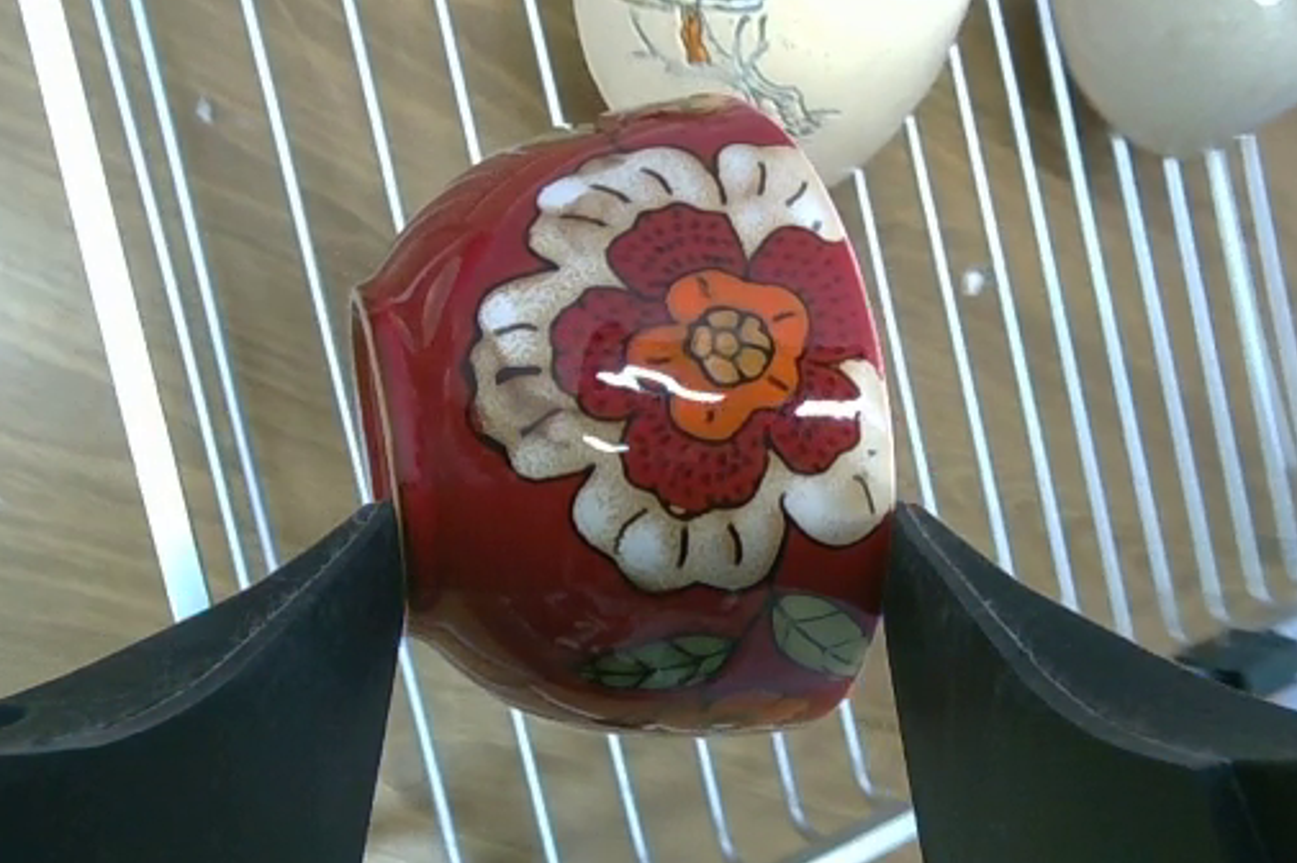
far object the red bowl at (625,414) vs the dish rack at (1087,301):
dish rack
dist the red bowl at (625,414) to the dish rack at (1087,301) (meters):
0.33
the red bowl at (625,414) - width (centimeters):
8
